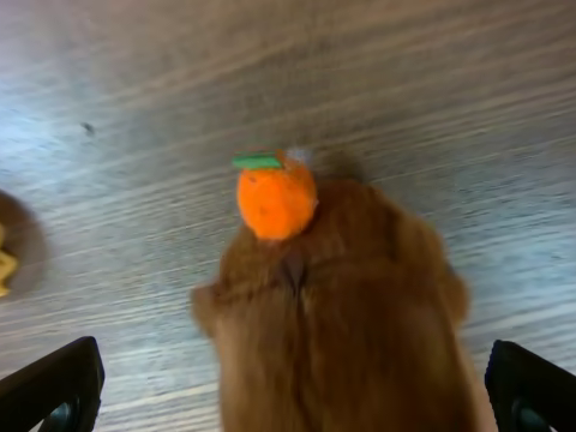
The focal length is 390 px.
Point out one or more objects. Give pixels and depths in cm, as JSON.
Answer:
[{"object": "orange nose", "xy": [275, 202], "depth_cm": 9.6}, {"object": "toy", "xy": [337, 324], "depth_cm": 8.7}]

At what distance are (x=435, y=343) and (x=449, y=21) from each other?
0.099 m

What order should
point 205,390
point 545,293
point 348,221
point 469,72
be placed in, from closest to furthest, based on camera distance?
point 348,221
point 469,72
point 545,293
point 205,390

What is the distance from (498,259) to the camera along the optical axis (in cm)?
14.6

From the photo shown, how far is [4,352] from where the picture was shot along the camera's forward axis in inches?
7.06

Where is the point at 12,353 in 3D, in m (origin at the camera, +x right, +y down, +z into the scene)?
(-0.126, 0.063, 0.179)

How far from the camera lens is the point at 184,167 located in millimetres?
144

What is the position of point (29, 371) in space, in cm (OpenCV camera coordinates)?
(-4.9, 2.9, 7.4)

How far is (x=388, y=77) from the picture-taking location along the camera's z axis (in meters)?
0.128

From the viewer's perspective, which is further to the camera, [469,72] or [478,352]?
[478,352]

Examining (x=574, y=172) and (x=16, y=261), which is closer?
(x=574, y=172)

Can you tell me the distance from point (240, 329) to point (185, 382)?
0.100 m

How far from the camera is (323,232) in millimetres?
97

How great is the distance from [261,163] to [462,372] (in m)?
0.070

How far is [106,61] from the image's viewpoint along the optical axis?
5.27 inches

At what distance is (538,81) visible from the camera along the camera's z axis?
125mm

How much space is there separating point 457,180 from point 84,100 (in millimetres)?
136

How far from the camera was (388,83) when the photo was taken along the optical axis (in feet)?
0.423
